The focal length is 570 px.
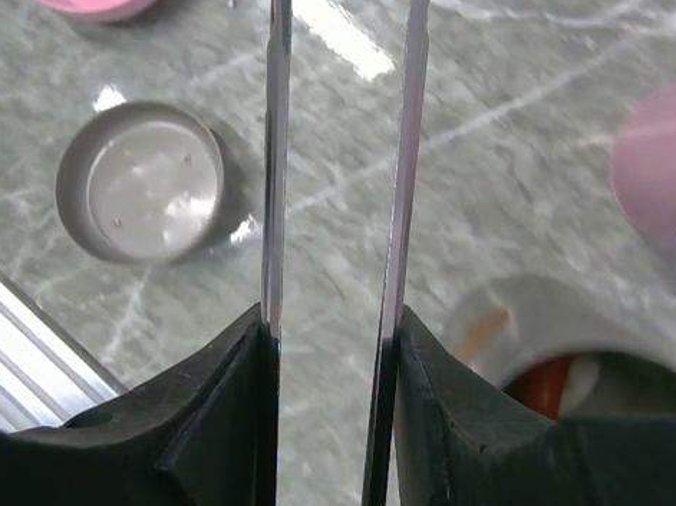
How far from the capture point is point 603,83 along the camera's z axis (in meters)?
0.349

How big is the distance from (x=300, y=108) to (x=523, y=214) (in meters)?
0.162

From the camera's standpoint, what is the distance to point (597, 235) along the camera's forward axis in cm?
36.1

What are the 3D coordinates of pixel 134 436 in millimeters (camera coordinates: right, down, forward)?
(-23, 20, 63)

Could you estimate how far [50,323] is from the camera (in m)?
0.416

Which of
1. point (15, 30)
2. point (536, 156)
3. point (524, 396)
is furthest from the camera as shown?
point (15, 30)

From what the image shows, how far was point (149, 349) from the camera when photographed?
16.10 inches

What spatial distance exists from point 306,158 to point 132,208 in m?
0.122

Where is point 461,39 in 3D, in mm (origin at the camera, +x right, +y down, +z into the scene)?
(79, -137, 356)

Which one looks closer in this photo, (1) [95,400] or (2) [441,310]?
(2) [441,310]

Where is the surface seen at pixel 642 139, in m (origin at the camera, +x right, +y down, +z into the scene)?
(0.174, -0.065, 0.316)

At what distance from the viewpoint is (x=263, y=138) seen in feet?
1.246

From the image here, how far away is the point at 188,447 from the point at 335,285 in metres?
0.312

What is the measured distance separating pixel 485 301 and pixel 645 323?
0.343 feet

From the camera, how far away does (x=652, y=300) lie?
36.2 centimetres

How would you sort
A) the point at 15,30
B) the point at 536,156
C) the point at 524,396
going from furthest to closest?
the point at 15,30 → the point at 536,156 → the point at 524,396

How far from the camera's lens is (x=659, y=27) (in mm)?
341

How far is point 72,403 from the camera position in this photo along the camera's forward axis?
0.420 meters

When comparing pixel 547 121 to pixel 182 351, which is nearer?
pixel 547 121

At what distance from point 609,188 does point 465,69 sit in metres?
0.120

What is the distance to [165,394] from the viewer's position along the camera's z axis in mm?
87

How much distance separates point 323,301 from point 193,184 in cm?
11.9

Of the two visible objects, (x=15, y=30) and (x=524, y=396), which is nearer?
(x=524, y=396)
